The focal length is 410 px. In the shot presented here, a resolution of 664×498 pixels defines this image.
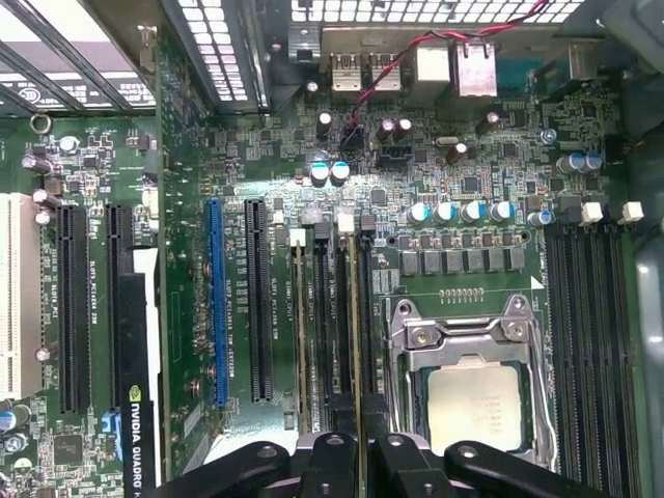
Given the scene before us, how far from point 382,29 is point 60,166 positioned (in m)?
0.154

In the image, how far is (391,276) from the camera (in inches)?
7.65

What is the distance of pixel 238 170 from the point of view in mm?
193

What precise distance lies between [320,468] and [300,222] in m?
0.117

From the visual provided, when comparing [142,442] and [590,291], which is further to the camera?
[590,291]

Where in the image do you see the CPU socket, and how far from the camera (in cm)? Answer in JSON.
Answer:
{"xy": [477, 393], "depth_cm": 18.8}

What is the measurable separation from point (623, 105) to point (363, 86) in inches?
5.29

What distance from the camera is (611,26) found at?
161mm

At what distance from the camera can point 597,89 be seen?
0.208m

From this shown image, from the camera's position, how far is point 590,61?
18.2 cm

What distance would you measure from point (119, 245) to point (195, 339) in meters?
0.067

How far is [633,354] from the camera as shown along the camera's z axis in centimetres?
20.1

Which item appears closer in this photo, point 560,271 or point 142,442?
point 142,442

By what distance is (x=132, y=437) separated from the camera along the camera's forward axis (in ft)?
0.385

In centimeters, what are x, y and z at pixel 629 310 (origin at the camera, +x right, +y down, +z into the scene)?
(14.8, 2.8, 20.2)

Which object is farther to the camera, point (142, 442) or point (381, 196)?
point (381, 196)

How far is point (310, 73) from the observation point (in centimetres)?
18.6

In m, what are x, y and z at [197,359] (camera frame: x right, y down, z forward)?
(-0.048, 0.038, 0.149)
